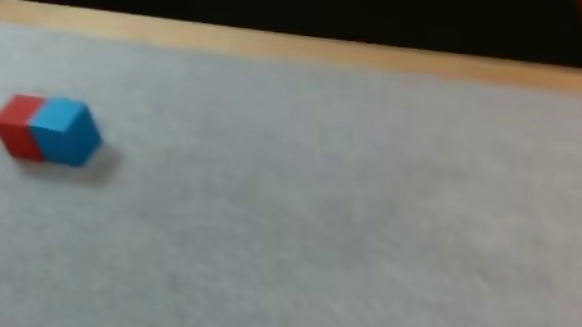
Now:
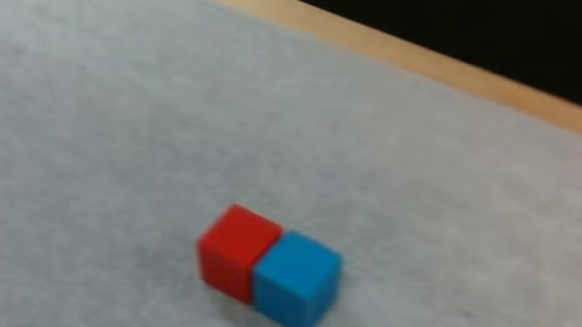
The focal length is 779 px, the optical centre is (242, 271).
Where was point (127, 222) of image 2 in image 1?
[155, 251]
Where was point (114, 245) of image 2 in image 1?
[148, 273]
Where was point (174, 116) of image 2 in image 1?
[178, 150]
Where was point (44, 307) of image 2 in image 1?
out of view
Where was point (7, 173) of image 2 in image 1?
[40, 233]
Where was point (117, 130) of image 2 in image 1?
[129, 174]
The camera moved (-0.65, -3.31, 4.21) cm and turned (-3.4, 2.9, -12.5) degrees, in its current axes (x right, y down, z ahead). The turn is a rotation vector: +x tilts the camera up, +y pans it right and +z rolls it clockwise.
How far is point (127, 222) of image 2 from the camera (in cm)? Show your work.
Match in image 1: (155, 251)
Lens distortion: small
Corrected for the turn = (155, 251) rotated by (3.4, -2.9, 12.5) degrees = (126, 182)
Parallax in y = 182 - 222 = -40 px
Pixels from centre = 182 - 271 = -89 px
Depth = (focal length * move down - pixels from centre * move ahead) / parallax = (779 * (-3.31) - (-89) * 4.21) / (-40) = (-2578.49 - (-374.69)) / (-40) = -2203.8 / (-40) = 55.1 cm
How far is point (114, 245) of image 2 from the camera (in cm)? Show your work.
Match in image 1: (148, 273)
Lens distortion: small
Corrected for the turn = (148, 273) rotated by (3.4, -2.9, 12.5) degrees = (115, 202)
Parallax in y = 202 - 245 = -43 px
Pixels from centre = 202 - 271 = -69 px
Depth = (focal length * move down - pixels from centre * move ahead) / parallax = (779 * (-3.31) - (-69) * 4.21) / (-43) = (-2578.49 - (-290.49)) / (-43) = -2288 / (-43) = 53.2 cm
